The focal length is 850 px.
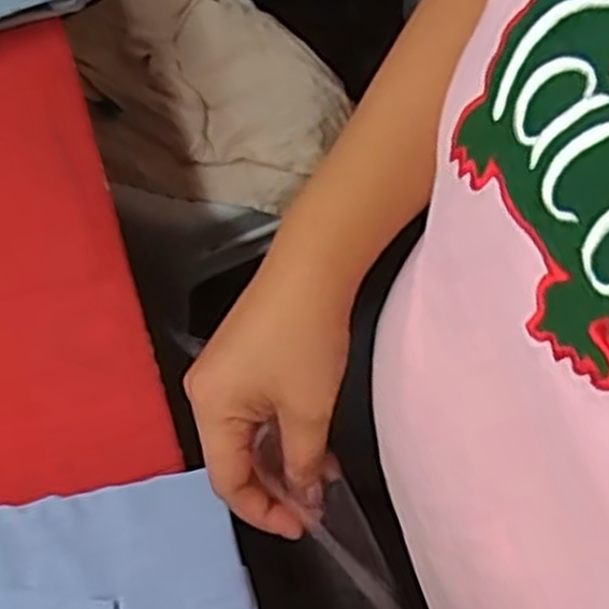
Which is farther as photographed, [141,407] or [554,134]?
[141,407]

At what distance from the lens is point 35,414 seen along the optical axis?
1.848ft

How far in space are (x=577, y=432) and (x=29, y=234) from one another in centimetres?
45.3

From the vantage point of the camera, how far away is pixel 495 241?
27.7 cm

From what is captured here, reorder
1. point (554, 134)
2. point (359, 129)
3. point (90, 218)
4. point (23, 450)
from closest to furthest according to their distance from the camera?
point (554, 134) < point (359, 129) < point (23, 450) < point (90, 218)

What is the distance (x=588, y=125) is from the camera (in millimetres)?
243

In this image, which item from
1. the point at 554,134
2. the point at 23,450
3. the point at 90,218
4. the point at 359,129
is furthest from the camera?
the point at 90,218

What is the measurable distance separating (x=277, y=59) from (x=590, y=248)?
2.437 ft

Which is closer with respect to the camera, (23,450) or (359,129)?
(359,129)

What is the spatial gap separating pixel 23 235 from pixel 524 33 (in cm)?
44.5

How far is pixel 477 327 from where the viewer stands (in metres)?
0.307

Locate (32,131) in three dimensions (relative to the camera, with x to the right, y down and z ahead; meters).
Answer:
(-0.215, -0.137, 0.644)

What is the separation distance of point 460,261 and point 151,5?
2.494 feet

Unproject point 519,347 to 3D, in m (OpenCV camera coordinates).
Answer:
(0.065, 0.013, 0.283)

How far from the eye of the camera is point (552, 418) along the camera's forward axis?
282 millimetres

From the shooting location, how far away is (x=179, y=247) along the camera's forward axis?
0.907 meters

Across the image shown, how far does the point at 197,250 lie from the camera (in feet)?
3.021

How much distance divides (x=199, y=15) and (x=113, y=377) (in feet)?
1.734

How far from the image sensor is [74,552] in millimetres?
484

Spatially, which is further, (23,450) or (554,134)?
(23,450)

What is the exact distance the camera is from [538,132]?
25.7cm

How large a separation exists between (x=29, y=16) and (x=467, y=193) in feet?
1.710

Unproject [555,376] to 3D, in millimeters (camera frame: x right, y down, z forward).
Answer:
(72, 21, 271)
